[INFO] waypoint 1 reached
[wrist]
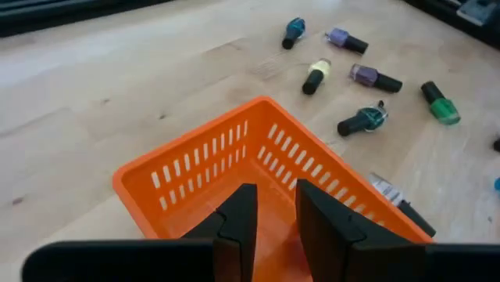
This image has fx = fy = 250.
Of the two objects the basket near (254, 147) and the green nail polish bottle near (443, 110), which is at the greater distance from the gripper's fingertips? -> The green nail polish bottle
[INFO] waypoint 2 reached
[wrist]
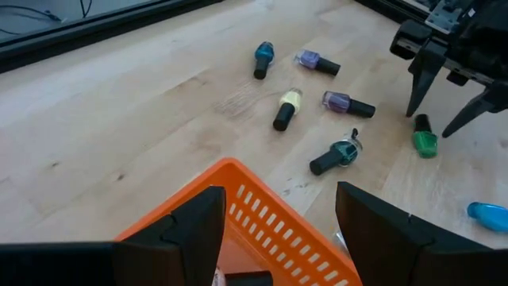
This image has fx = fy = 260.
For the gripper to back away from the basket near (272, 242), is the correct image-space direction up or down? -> Up
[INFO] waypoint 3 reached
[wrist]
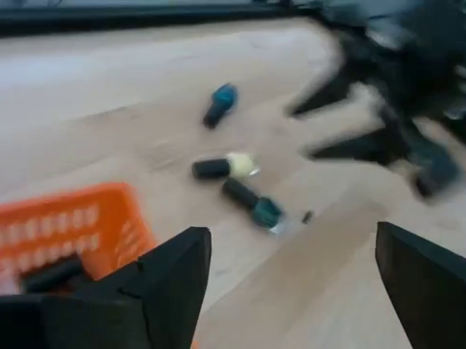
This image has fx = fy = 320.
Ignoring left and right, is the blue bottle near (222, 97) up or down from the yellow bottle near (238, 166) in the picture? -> Up
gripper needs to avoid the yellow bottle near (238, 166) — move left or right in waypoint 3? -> Right
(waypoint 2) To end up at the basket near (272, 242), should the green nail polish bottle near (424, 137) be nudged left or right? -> Left
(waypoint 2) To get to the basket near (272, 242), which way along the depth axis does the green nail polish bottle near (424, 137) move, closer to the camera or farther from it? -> Closer
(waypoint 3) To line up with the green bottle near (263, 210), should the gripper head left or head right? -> Left
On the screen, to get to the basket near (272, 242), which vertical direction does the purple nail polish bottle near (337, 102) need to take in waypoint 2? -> Down
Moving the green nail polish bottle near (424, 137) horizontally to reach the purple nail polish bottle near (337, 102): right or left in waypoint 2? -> Left
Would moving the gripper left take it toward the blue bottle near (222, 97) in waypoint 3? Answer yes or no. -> Yes
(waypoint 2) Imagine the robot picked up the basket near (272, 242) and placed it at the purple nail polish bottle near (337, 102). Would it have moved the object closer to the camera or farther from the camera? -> Farther
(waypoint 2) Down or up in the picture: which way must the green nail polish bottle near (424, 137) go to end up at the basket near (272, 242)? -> Down
